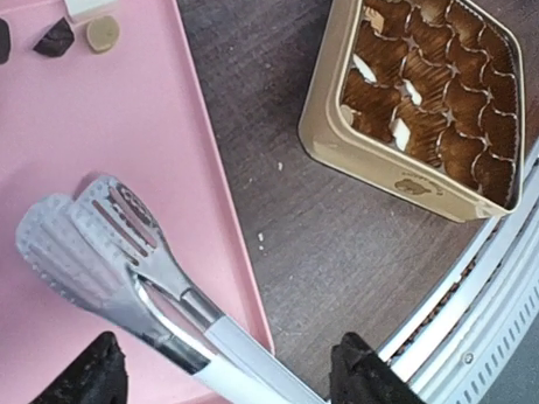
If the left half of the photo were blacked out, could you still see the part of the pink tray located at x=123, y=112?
No
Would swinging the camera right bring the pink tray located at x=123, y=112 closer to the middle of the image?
No
